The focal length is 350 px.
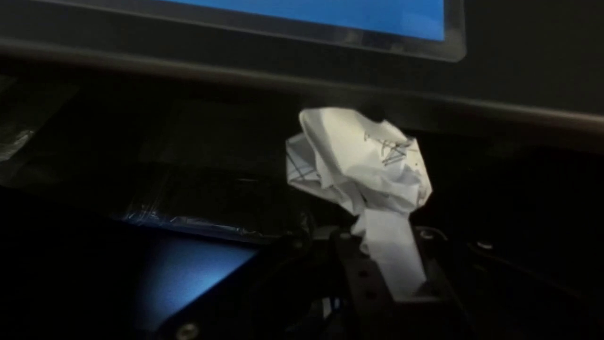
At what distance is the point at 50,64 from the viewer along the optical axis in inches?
4.36

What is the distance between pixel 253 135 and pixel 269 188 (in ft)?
0.27

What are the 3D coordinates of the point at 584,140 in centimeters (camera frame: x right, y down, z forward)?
(9.0, -1.0, 11.1)

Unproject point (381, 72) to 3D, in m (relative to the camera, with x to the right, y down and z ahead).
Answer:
(0.024, -0.031, 0.106)

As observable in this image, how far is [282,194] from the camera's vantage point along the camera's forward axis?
19.57 inches

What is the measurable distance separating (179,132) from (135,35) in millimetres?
425

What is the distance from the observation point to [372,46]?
0.357ft

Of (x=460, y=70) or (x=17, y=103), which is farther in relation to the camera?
(x=17, y=103)

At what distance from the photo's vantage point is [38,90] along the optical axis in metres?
0.28

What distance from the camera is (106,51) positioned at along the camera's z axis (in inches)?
4.17

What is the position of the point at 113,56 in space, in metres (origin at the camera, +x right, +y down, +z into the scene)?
(-0.058, -0.035, 0.106)

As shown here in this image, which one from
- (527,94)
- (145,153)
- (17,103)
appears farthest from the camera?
(145,153)

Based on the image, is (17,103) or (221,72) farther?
(17,103)

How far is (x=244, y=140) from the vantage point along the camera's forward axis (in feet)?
1.68

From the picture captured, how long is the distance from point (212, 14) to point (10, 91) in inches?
9.59

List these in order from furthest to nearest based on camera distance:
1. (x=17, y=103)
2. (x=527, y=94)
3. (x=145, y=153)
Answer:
1. (x=145, y=153)
2. (x=17, y=103)
3. (x=527, y=94)

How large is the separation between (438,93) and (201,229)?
43.7 centimetres

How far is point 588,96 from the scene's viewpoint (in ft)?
0.35

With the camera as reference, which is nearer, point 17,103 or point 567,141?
point 567,141

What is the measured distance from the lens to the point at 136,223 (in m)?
0.48

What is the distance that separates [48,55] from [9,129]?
228 mm

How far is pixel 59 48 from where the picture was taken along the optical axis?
0.11m

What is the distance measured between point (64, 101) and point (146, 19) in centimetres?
26.0
